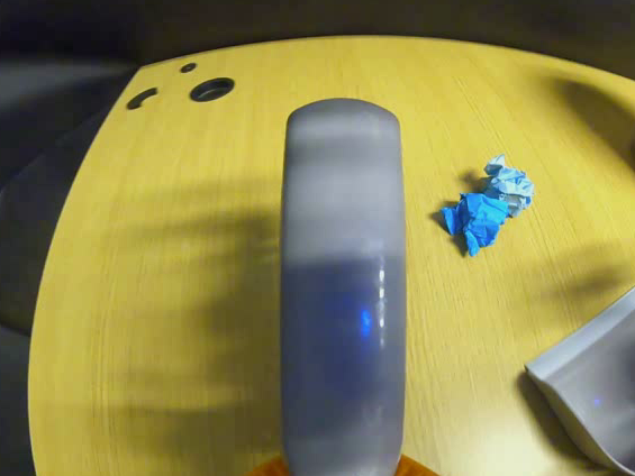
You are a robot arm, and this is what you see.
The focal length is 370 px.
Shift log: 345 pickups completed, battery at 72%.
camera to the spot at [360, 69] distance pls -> It's roughly 394 mm from the lens.
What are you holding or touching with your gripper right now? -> Nothing that can be seen.
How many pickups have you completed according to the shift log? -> I have completed 345 pickups.
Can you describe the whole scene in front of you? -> I am looking down at a yellowish wooden tabletop with dark surroundings beyond it. Two crumpled blue pieces lie on the right side, and part of a grey, open-looking object shows at the lower right. There are black round fittings near the far left corner, and a long grey part of my gripper fills the middle of the view.
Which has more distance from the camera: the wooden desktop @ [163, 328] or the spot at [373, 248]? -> The wooden desktop @ [163, 328], I'd say.
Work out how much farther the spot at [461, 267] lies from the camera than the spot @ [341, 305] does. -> Estimated 142 mm.
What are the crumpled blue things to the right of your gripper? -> They look like two crumpled pieces of paper, one bright blue and one paler blue.
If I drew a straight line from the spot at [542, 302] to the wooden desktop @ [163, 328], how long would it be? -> Estimated: 274 mm.
